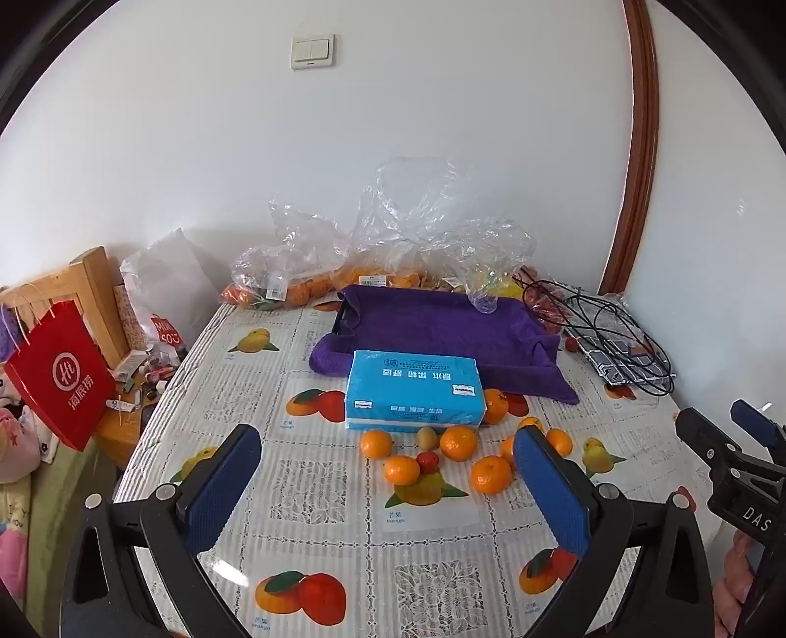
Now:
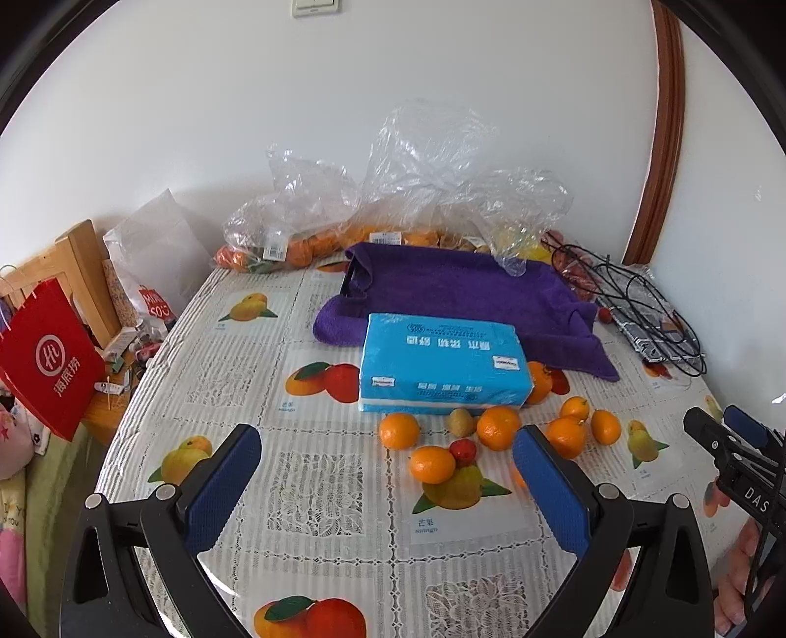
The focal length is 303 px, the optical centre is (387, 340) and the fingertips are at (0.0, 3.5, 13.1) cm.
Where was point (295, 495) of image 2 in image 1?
[293, 492]
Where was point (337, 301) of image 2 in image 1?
[329, 338]
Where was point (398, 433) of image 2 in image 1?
[375, 445]
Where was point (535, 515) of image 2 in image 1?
[487, 513]
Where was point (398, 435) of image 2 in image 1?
[374, 446]
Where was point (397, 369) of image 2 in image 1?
[374, 395]
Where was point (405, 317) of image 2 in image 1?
[383, 353]
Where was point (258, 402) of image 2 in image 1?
[263, 420]
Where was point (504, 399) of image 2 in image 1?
[462, 419]
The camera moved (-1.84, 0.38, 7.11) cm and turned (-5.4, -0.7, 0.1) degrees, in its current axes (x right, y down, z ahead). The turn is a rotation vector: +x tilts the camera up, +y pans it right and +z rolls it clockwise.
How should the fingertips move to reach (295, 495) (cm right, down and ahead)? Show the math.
Match in image 1: (293, 492)
Lens distortion: too large to triangulate
Depth ≈ 21.3 cm
Right of the camera ≈ -7.4 cm
Down from the camera ≈ 12.5 cm
From the fingertips = (right, down, depth) − fingertips = (-7.4, 12.5, 21.3) − (0.0, 3.5, 13.1) = (-7.4, 9.0, 8.2) cm
Between the fingers? no
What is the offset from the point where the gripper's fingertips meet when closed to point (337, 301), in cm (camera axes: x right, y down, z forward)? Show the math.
Match in image 1: (329, 338)
Lens distortion: small
Without the rotation = (329, 338) rotated by (5.4, 0.7, -0.1) degrees = (333, 309)
Shift in y = 309 − 301 = 8 px, too small to triangulate
Depth ≈ 34.6 cm
Right of the camera ≈ -5.9 cm
Down from the camera ≈ -4.6 cm
From the fingertips = (right, down, depth) − fingertips = (-5.9, -4.6, 34.6) − (0.0, 3.5, 13.1) = (-5.9, -8.1, 21.5) cm
Between the fingers? no
